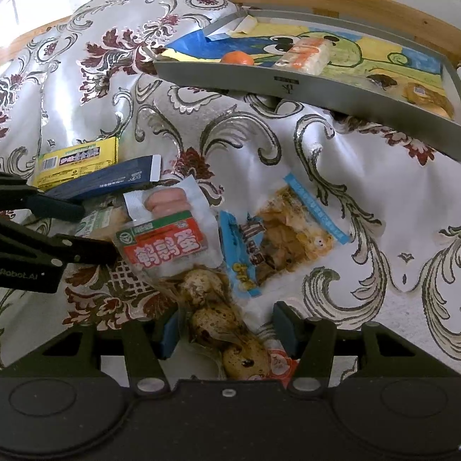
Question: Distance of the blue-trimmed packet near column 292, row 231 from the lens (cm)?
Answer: It's roughly 19.0 centimeters from the lens.

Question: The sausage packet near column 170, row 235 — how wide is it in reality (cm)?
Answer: That'd be about 7.9 centimeters.

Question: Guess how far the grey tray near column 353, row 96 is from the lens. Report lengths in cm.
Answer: 17.8 centimeters from the camera.

